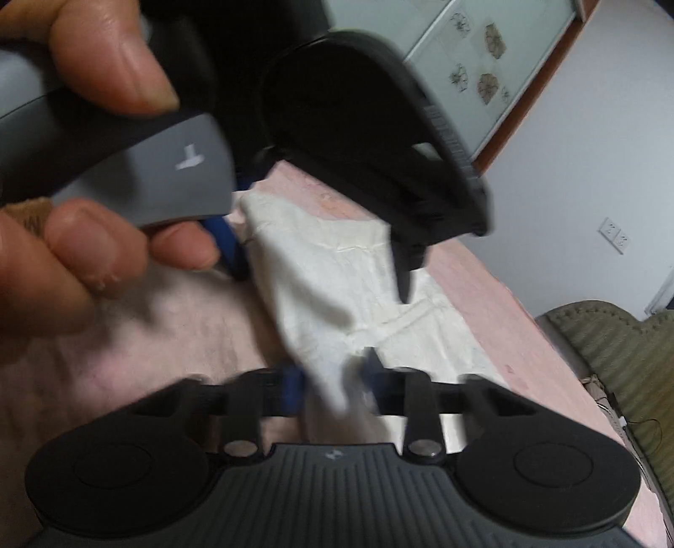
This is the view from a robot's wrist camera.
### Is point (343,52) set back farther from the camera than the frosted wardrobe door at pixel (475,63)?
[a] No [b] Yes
a

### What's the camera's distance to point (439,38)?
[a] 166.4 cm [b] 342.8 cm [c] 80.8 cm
c

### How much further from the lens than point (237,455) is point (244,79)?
2.6 cm

